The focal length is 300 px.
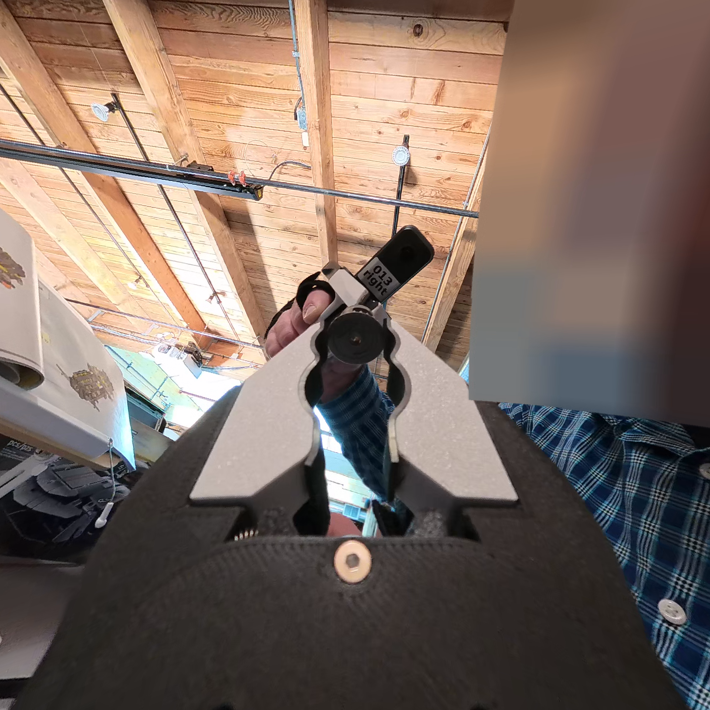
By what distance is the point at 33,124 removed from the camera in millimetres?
2918

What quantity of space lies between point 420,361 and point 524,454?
0.043m

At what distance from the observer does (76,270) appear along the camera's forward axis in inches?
190.76

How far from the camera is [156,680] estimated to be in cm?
3.8

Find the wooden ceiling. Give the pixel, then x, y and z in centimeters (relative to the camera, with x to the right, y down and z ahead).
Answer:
(246,115), at (-85.2, -187.4, 233.2)

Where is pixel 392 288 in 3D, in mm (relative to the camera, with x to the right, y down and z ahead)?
(41, -72, 320)

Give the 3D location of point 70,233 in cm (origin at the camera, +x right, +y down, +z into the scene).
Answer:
(-379.9, -162.2, 397.7)

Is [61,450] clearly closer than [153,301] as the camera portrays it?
Yes

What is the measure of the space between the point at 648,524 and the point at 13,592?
0.664 metres

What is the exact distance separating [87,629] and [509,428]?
3.58 inches

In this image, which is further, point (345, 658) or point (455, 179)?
point (455, 179)

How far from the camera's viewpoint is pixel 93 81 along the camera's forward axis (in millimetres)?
2444

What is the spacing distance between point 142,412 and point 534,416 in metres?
1.060

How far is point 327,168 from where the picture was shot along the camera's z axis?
2350 mm

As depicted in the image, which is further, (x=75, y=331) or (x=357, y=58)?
(x=357, y=58)

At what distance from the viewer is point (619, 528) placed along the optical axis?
226 millimetres

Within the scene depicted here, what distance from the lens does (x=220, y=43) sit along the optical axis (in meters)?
2.020

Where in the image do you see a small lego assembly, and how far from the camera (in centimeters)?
(355, 340), 14.3 centimeters

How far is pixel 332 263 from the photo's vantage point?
0.812ft
